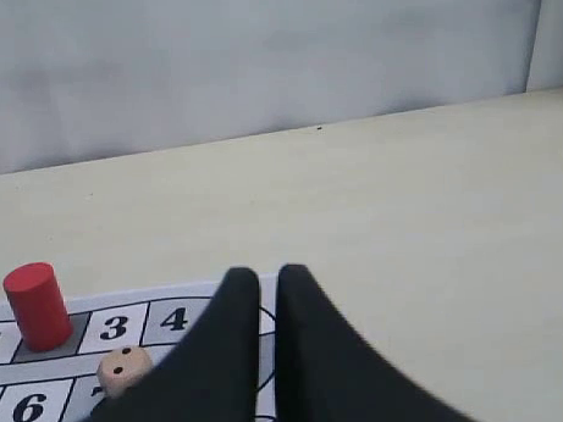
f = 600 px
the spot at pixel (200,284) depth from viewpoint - 47.2 centimeters
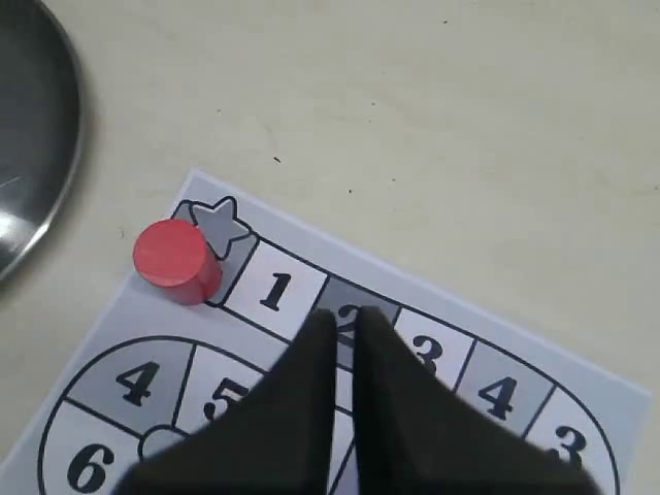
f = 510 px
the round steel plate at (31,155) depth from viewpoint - 29.8 centimeters
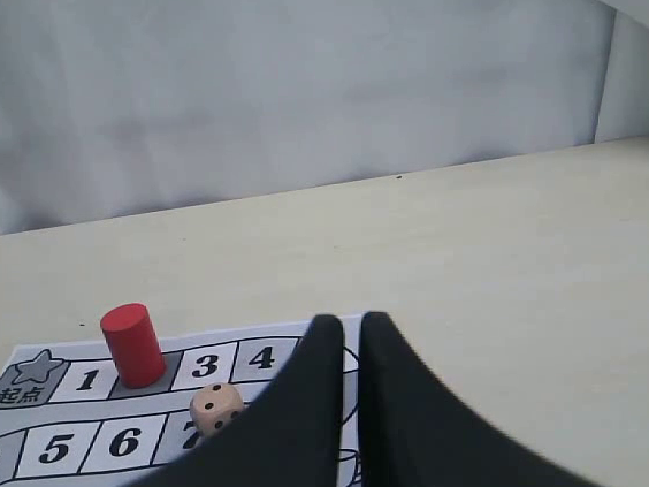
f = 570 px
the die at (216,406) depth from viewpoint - 36.4 centimeters
